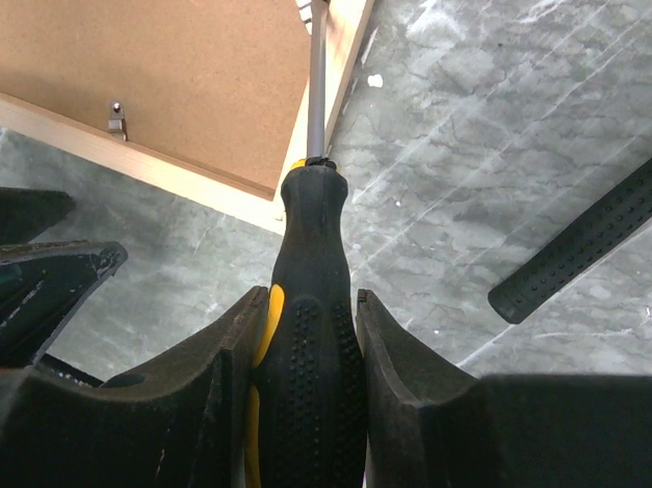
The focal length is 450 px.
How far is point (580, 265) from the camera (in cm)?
20.6
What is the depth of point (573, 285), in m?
0.23
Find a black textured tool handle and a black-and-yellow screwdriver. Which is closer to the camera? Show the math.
Black textured tool handle: at (620, 215), depth ~ 19.5 cm
Black-and-yellow screwdriver: at (310, 345), depth ~ 10.4 cm
Depths: 10.4 < 19.5
Answer: black-and-yellow screwdriver
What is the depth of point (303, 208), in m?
0.13
